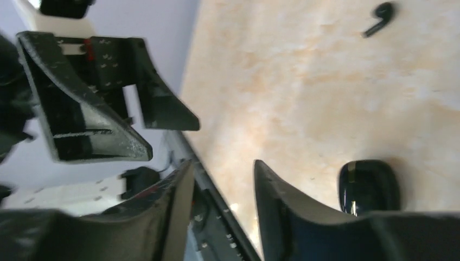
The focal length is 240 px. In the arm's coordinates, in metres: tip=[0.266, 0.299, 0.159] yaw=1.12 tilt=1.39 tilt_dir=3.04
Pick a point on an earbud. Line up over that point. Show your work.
Earbud: pixel (384, 13)
Spot straight below the gripper: (343, 175)
Offset right in the image: about 0.056 m
Offset up in the image: about 0.129 m
Image right, in the arm's axes = (cos(yaw), sin(yaw)) = (cos(1.12), sin(1.12)) = (0.436, 0.900)
Image up, in the arm's axes = (-sin(yaw), cos(yaw)) = (-0.900, 0.436)
Move = offset right * image right + offset up * image up = 0.056 * (0.436, 0.900) + 0.129 * (-0.900, 0.436) = (-0.092, 0.107) m
Target = tip + move = (0.266, 0.299) + (-0.092, 0.107) = (0.174, 0.406) m
Distance to move = sqrt((-0.092)^2 + 0.107^2) = 0.141 m
Already lined up (within 0.02 m)? 0.141 >= 0.02, so no
